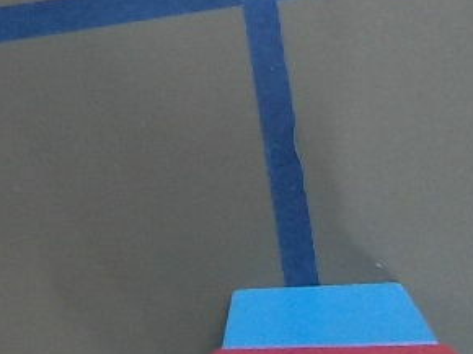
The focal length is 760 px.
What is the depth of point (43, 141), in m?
0.214
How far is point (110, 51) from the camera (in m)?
0.214
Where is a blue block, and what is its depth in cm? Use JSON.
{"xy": [271, 315], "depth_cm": 18.7}
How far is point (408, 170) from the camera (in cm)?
21.4
